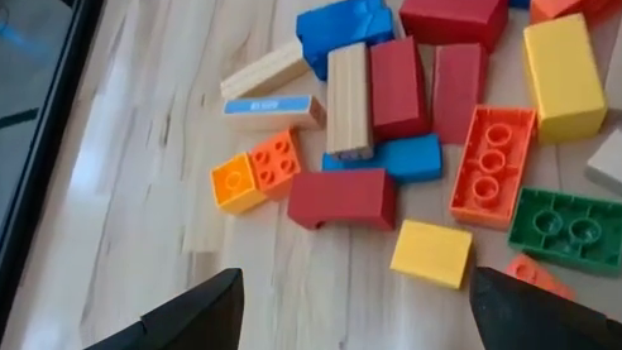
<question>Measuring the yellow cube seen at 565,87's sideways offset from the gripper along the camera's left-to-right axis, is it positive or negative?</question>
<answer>positive</answer>
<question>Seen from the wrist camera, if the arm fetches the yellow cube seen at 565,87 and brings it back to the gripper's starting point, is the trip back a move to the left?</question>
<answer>yes</answer>
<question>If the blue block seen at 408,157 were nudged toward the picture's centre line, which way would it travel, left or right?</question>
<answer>left</answer>
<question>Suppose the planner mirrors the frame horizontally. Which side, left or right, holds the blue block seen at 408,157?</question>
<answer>left</answer>
